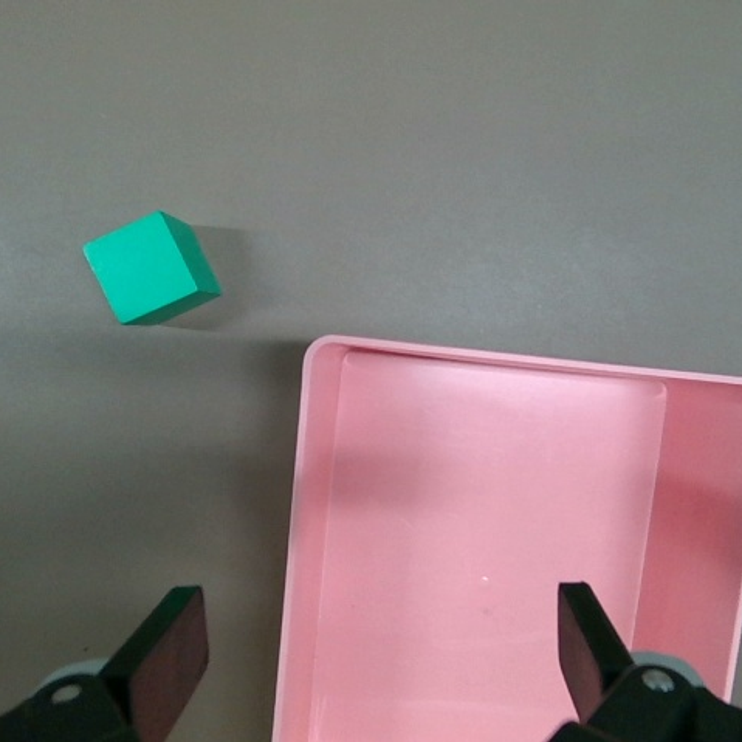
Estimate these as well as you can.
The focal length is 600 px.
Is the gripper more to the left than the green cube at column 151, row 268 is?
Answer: No
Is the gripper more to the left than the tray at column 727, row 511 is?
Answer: Yes
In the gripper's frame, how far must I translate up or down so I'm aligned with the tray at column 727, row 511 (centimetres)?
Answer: Move the gripper 3.6 centimetres down.
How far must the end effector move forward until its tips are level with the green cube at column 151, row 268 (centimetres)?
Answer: The green cube at column 151, row 268 is 18.3 centimetres ahead.
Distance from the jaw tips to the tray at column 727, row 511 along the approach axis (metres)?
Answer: Around 0.162 metres to go.
